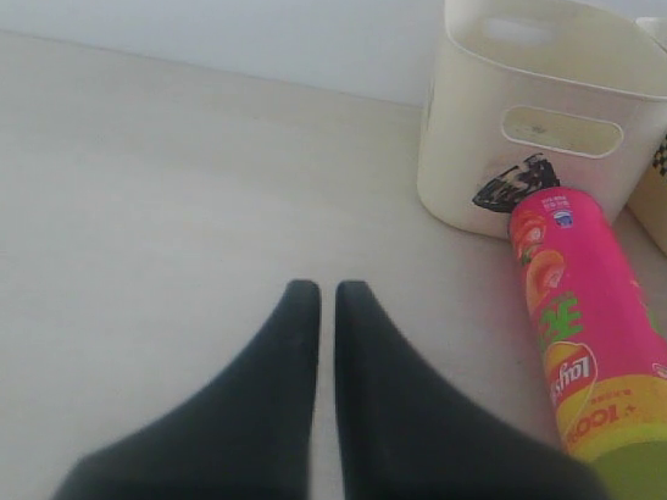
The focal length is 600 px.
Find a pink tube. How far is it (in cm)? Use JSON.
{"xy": [589, 327], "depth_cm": 32.2}
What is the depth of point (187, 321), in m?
0.355
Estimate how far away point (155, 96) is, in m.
0.593
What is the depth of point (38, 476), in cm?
26.7
